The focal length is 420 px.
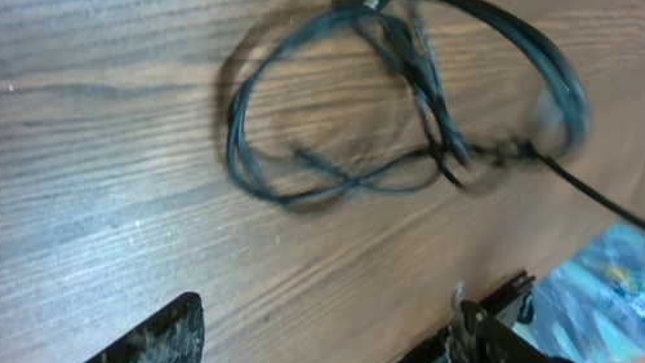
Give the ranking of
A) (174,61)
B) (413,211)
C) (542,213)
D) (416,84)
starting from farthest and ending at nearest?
(542,213), (413,211), (416,84), (174,61)

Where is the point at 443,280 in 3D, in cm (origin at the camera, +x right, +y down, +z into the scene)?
(13.7, 11.2, 47.4)

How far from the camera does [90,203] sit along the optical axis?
210 millimetres

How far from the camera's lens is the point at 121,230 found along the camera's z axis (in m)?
0.225

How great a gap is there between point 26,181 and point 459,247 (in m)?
0.404

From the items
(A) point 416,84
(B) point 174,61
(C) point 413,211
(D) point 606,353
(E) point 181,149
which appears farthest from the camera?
(D) point 606,353

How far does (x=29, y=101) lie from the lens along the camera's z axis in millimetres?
176

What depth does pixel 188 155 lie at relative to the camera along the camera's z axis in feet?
0.753

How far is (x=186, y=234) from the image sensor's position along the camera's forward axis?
0.249 m

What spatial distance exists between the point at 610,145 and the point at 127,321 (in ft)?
2.282

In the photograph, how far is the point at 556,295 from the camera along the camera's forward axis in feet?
3.491

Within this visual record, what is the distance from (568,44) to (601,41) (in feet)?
0.272

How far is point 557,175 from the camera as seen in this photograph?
0.554 metres

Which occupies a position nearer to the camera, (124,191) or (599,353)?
(124,191)

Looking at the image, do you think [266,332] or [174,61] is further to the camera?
[266,332]

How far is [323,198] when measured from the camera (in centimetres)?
30.5

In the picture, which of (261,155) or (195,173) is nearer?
(195,173)

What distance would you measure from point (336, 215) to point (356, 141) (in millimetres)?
60

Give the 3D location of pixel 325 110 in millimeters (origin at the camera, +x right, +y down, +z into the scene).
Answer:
(2, -46, 273)

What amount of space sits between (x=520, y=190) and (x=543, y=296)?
0.751 m

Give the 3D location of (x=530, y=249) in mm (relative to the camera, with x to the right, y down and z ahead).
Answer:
(304, 99, 603)

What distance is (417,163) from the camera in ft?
1.167

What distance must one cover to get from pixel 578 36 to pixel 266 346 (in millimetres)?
438
